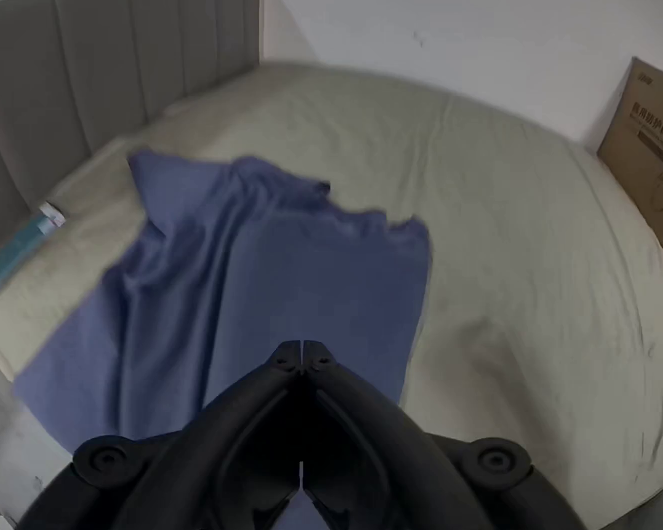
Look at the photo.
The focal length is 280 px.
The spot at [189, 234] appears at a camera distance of 27.7cm.
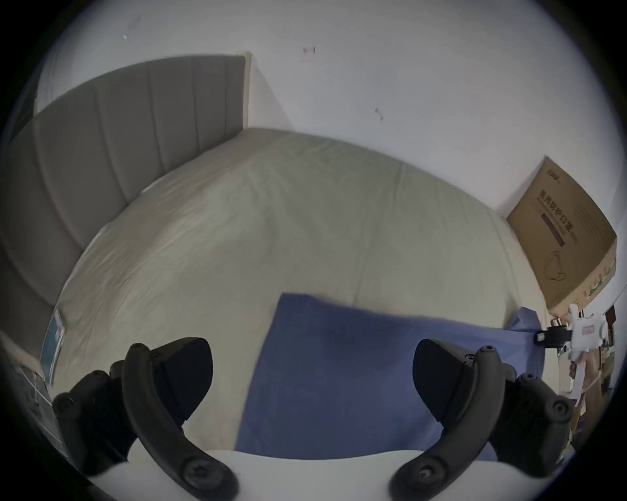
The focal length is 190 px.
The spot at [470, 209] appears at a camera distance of 54.3cm.
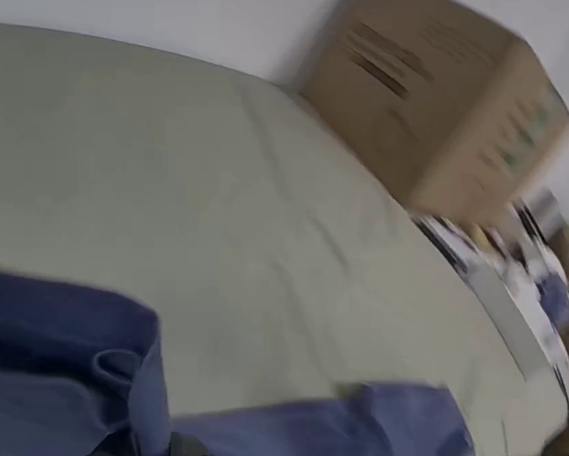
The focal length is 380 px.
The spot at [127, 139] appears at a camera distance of 52.0cm.
